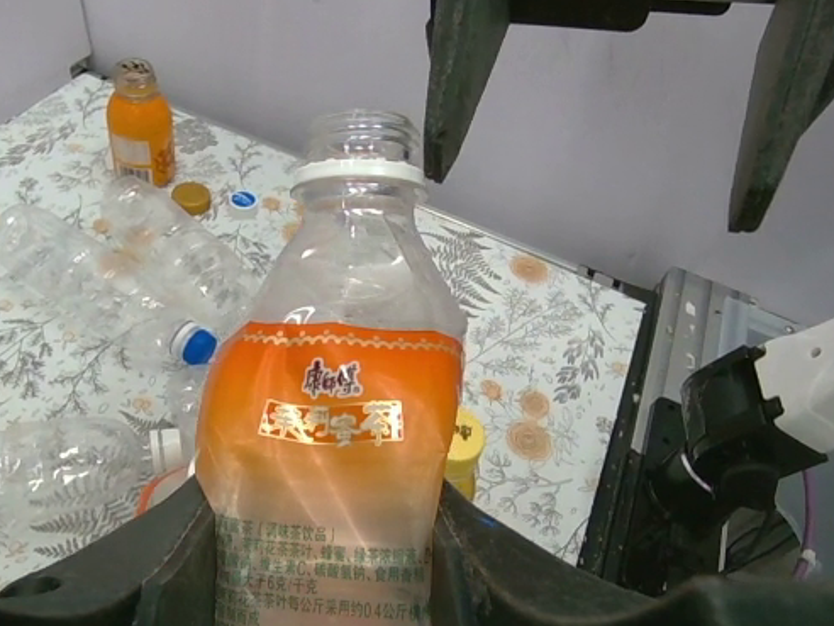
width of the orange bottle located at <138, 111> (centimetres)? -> 5.9
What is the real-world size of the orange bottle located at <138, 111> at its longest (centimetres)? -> 10.9
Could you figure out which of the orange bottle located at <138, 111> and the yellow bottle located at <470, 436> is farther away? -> orange bottle
